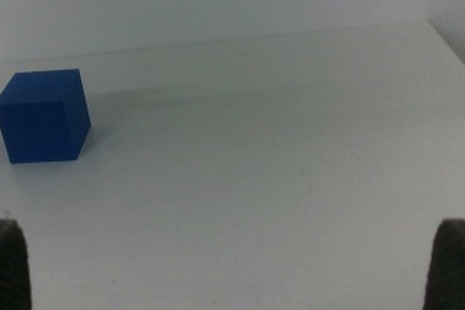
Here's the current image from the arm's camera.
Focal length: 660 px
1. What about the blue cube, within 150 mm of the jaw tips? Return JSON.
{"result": false}
